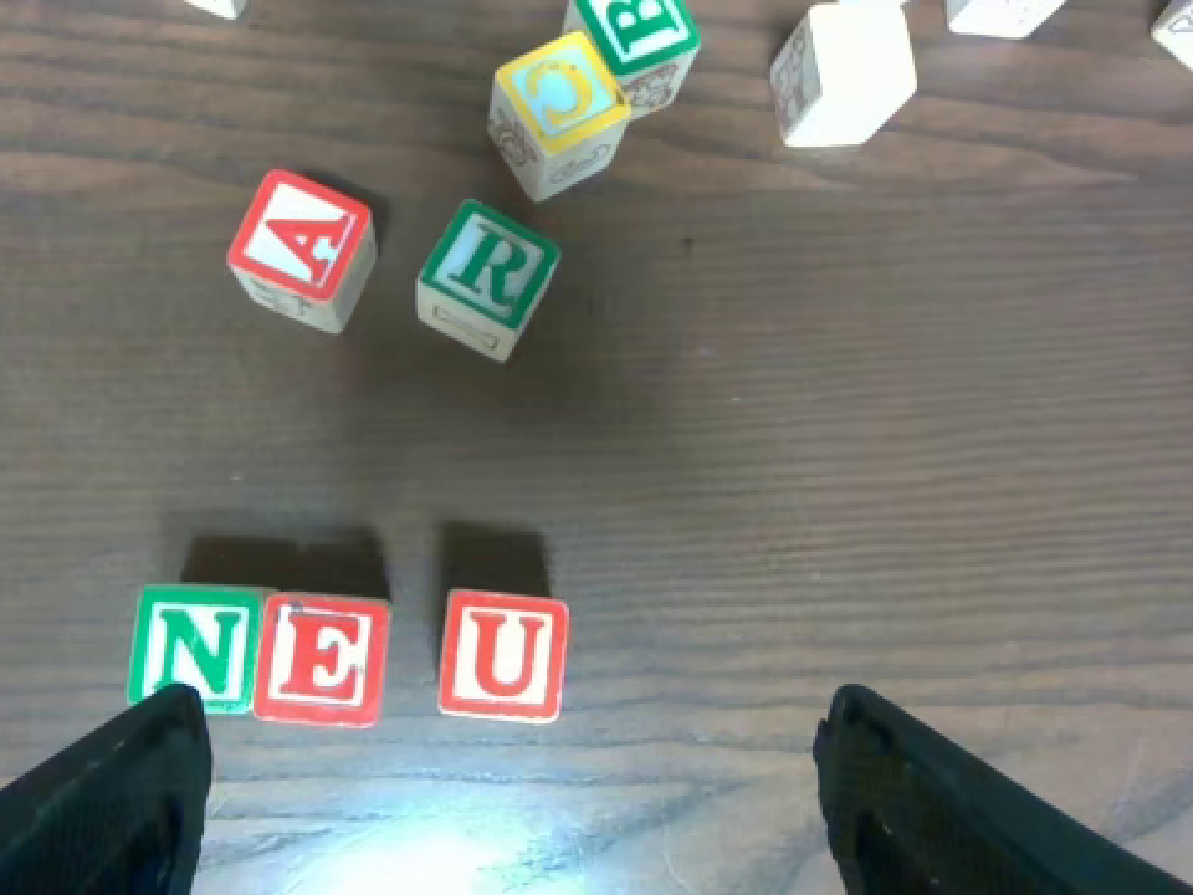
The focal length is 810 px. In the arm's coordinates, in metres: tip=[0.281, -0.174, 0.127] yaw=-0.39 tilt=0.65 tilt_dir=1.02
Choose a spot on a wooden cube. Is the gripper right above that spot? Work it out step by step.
Wooden cube: at (505, 645)
Spot straight below the gripper: (450, 661)
Error right in the picture ≈ 0.014 m
Error up in the picture ≈ 0.003 m
Picture right, in the arm's axes = (cos(yaw), sin(yaw)) = (cos(-0.39), sin(-0.39)) = (0.925, -0.380)
Picture up, in the arm's axes = (-sin(yaw), cos(yaw)) = (0.380, 0.925)
Move = error right · picture right + error up · picture up = 0.014 · (0.925, -0.380) + 0.003 · (0.380, 0.925) = (0.014, -0.003) m
Target = tip + move = (0.281, -0.174) + (0.014, -0.003) = (0.295, -0.177) m
Length of the move = √(0.014² + (-0.003)²) = 0.014 m
Lined up (within 0.02 m)? 0.014 < 0.02, so yes
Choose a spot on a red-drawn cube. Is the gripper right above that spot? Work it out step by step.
Red-drawn cube: at (329, 632)
Spot straight below the gripper: (450, 661)
Error right in the picture ≈ -0.030 m
Error up in the picture ≈ 0.006 m
Picture right, in the arm's axes = (cos(yaw), sin(yaw)) = (cos(-0.39), sin(-0.39)) = (0.925, -0.380)
Picture up, in the arm's axes = (-sin(yaw), cos(yaw)) = (0.380, 0.925)
Move = error right · picture right + error up · picture up = -0.030 · (0.925, -0.380) + 0.006 · (0.380, 0.925) = (-0.025, 0.017) m
Target = tip + move = (0.281, -0.174) + (-0.025, 0.017) = (0.256, -0.157) m
Length of the move = √((-0.025)² + 0.017²) = 0.030 m
Lined up (within 0.02 m)? 0.030 ≥ 0.02, so no
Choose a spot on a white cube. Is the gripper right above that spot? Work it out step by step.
White cube: at (841, 65)
Spot straight below the gripper: (450, 661)
Error right in the picture ≈ 0.111 m
Error up in the picture ≈ 0.168 m
Picture right, in the arm's axes = (cos(yaw), sin(yaw)) = (cos(-0.39), sin(-0.39)) = (0.925, -0.380)
Picture up, in the arm's axes = (-sin(yaw), cos(yaw)) = (0.380, 0.925)
Move = error right · picture right + error up · picture up = 0.111 · (0.925, -0.380) + 0.168 · (0.380, 0.925) = (0.167, 0.113) m
Target = tip + move = (0.281, -0.174) + (0.167, 0.113) = (0.448, -0.061) m
Length of the move = √(0.167² + 0.113²) = 0.202 m
Lined up (within 0.02 m)? 0.202 ≥ 0.02, so no
